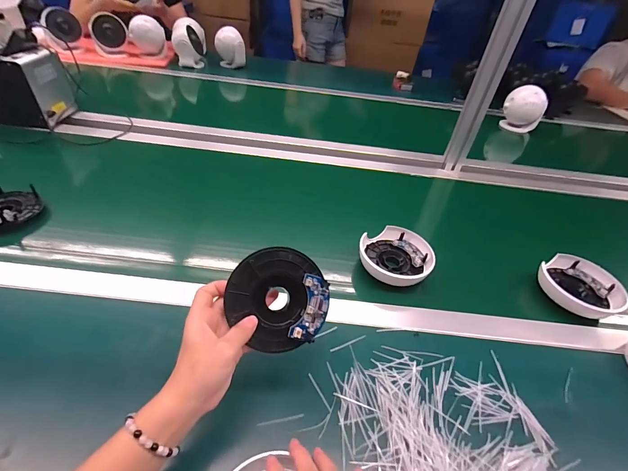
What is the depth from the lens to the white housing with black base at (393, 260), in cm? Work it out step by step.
Edges: (359, 256), (435, 256)
Real size across the view ≈ 12.3 cm
Apparent size = 435 − 359 = 76 px
Focal length ≈ 330 px
Depth = focal length × real size ÷ apparent size = 330 × 12.3 ÷ 76 = 53.4 cm
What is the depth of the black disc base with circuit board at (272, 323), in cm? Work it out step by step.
Edges: (276, 246), (276, 353)
Real size across the view ≈ 10.7 cm
Apparent size = 353 − 246 = 107 px
Depth = focal length × real size ÷ apparent size = 330 × 10.7 ÷ 107 = 33.0 cm
